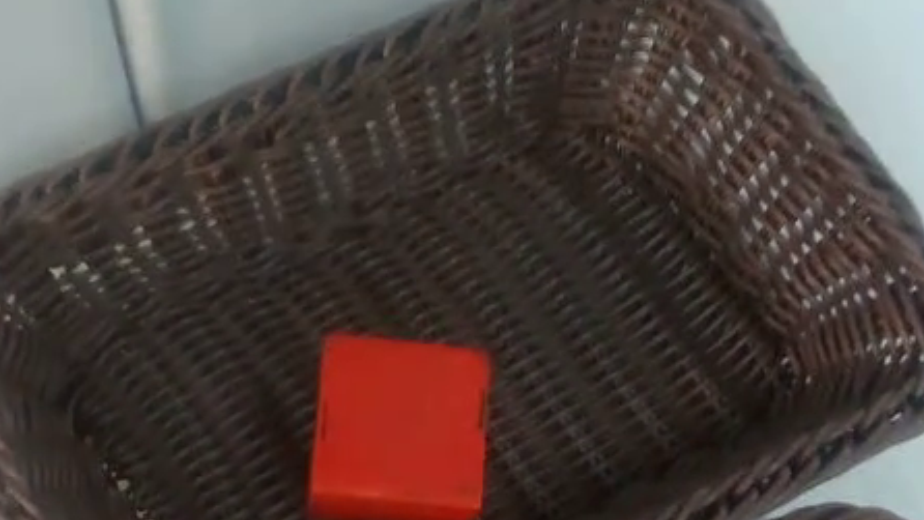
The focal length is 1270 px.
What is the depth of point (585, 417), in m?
0.43
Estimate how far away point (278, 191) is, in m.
0.42
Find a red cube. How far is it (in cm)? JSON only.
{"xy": [398, 438], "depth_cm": 37.0}
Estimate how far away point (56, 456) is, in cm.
39.3
